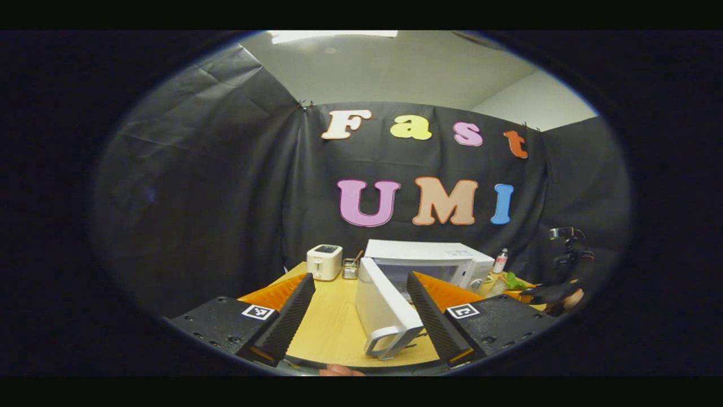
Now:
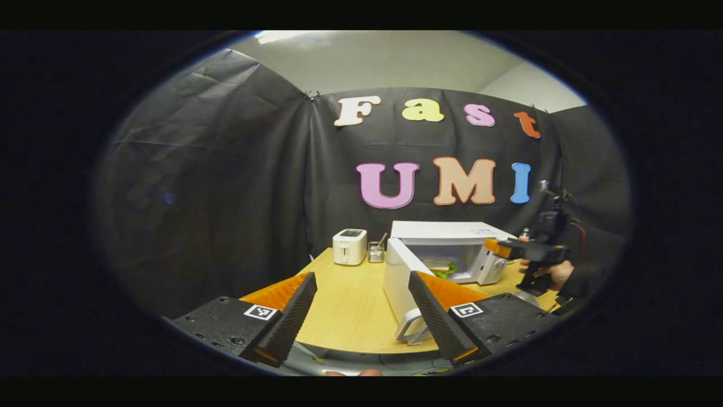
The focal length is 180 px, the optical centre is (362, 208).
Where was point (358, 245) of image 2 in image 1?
[332, 261]
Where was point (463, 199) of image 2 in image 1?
[442, 219]
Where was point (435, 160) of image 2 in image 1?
[417, 180]
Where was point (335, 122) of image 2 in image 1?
[323, 135]
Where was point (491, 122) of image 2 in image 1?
[479, 142]
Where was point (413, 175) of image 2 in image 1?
[394, 194]
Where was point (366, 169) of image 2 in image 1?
[347, 186]
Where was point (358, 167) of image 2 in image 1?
[339, 183]
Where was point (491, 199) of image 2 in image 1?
[471, 220]
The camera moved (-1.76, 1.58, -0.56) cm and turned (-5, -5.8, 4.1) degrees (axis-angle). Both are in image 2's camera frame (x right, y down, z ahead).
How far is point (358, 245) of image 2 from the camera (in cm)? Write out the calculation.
Match in image 1: (332, 261)
Lens distortion: too large to triangulate
Estimated depth ~ 70.9 cm
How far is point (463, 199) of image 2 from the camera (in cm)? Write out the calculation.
Match in image 1: (442, 219)
Lens distortion: too large to triangulate
Estimated depth ~ 80.5 cm
